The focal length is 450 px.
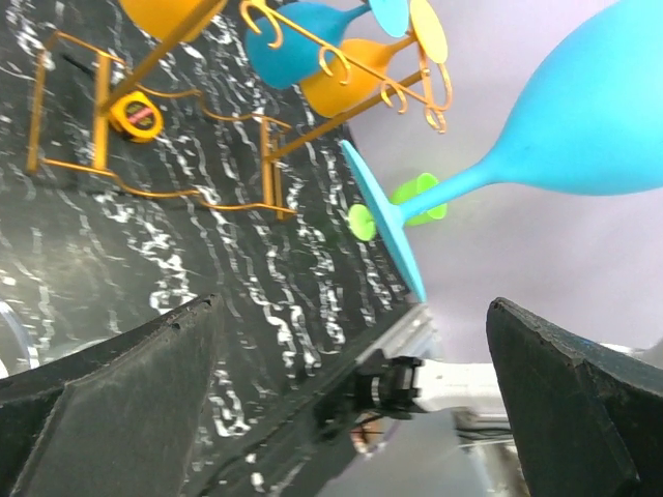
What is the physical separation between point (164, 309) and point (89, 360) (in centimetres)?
49.7

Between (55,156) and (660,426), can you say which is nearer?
(660,426)

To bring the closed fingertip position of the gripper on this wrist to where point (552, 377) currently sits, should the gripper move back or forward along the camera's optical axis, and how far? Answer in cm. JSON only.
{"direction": "back", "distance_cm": 5.2}

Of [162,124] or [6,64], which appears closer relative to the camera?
[6,64]

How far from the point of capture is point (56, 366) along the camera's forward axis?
0.299ft

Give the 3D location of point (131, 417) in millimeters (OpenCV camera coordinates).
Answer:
(-41, 35, 94)

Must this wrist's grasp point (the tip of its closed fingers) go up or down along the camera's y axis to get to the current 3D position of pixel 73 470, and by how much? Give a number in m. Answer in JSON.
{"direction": "down", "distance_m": 0.018}

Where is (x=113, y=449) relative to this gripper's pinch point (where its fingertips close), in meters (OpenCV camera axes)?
(-0.049, 0.019, -0.062)

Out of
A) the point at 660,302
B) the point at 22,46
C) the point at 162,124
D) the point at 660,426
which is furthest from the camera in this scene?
the point at 660,302

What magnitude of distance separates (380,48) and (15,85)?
406 millimetres

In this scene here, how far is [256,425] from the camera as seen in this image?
61.3 cm

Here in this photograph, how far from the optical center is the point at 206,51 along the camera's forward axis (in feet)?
2.331

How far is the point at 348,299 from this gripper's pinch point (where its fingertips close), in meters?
0.666

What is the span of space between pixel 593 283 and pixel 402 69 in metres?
0.516

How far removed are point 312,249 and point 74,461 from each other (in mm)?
698

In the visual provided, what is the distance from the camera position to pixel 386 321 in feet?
2.866

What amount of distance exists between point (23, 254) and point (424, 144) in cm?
65.7

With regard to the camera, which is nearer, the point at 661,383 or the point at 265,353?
the point at 661,383

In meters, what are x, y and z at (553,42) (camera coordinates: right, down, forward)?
(0.345, -0.319, 0.671)

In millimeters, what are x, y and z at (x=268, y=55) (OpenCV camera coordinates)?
(-70, -219, 513)

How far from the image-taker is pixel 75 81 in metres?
0.551

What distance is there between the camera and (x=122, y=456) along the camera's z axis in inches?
3.57

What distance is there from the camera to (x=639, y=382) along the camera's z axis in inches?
2.86

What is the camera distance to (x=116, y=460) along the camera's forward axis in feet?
0.290

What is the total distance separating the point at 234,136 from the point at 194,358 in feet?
2.058

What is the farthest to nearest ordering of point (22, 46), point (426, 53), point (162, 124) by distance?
point (162, 124) → point (22, 46) → point (426, 53)

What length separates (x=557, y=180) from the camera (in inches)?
6.97
